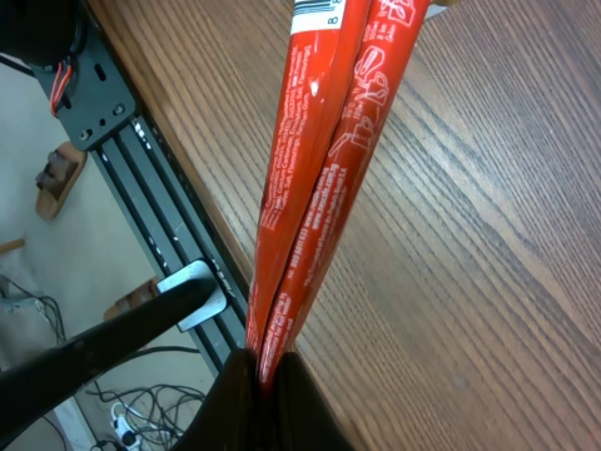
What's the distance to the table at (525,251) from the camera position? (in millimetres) 302 mm.
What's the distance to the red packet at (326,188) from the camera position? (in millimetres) 83 mm.
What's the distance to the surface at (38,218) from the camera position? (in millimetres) 1516 mm.
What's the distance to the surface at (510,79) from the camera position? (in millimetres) 295 mm.
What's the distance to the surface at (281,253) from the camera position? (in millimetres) 86 mm.
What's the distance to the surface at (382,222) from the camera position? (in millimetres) 320 mm.
